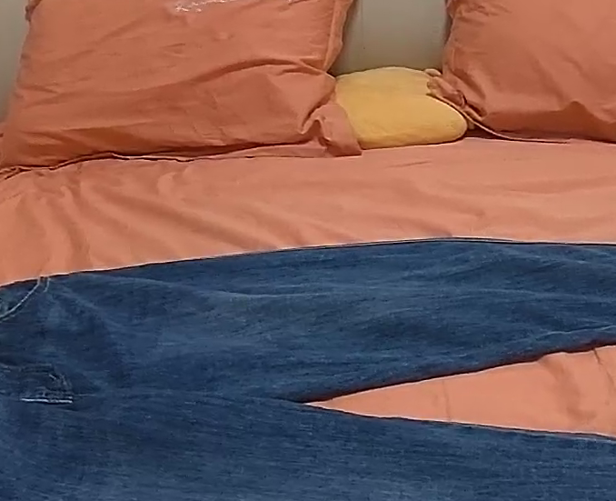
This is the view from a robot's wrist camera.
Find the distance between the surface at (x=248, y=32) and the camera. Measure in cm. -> Approximately 111.2 centimetres
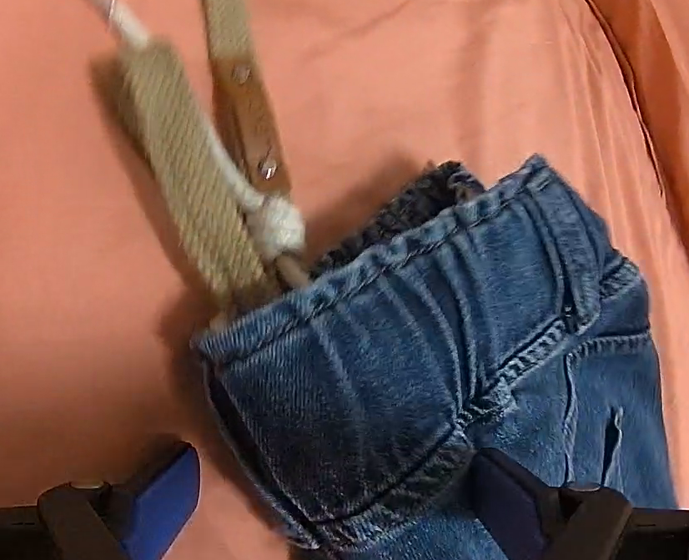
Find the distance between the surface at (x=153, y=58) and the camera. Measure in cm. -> Approximately 15.5 centimetres
